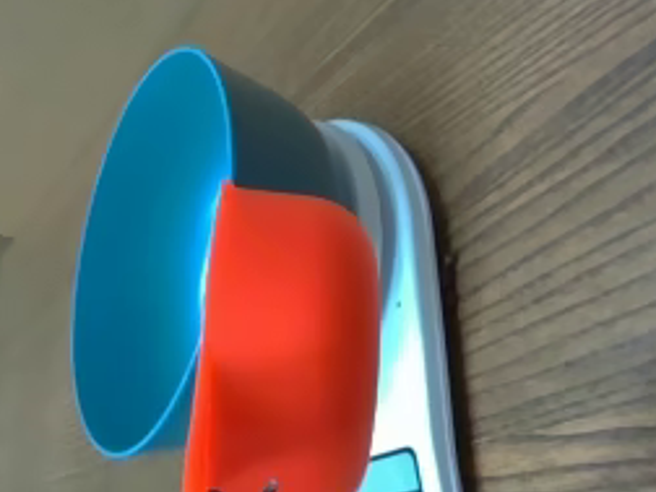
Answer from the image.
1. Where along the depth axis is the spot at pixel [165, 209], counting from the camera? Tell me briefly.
Relative to the camera, the spot at pixel [165, 209] sits at a depth of 41.7 cm.
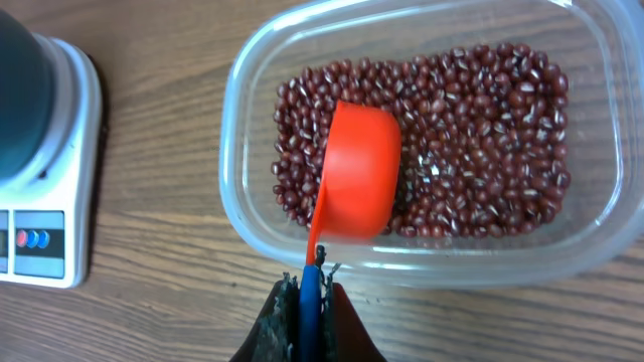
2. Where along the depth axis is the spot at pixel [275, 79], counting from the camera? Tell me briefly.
Relative to the camera, the spot at pixel [275, 79] sits at a depth of 16.8 cm.
